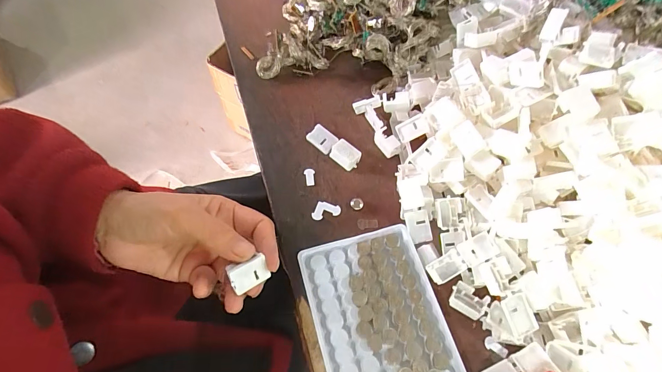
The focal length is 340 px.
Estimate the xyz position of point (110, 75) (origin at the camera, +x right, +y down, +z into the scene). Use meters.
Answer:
(-0.863, -0.430, 1.343)

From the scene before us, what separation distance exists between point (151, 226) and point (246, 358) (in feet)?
0.654

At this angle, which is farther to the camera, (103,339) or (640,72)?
(103,339)

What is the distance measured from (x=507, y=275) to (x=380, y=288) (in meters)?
0.097

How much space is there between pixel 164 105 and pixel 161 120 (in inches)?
2.87

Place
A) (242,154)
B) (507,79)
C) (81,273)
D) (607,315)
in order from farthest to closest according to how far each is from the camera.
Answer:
1. (242,154)
2. (81,273)
3. (507,79)
4. (607,315)

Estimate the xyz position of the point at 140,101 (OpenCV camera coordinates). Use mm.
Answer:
(-693, -307, 1254)

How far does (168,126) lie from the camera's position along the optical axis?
1197 millimetres

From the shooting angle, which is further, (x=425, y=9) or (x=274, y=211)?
(x=425, y=9)

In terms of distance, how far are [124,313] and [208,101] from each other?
1069 mm

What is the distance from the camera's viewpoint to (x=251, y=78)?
366mm

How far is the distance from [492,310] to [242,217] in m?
0.203

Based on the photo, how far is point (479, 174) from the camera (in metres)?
0.288

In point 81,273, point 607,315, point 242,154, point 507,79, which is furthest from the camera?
point 242,154

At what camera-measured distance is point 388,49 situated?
1.066 ft

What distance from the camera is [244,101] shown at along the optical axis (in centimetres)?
34.8

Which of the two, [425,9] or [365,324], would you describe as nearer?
[365,324]

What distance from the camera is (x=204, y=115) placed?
122.8 cm

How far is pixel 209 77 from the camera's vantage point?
1.273 m

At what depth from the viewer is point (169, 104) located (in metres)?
1.247

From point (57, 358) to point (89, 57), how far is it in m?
1.603

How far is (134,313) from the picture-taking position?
32.0 centimetres

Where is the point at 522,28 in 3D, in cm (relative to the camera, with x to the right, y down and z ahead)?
(17.0, -14.0, 30.6)
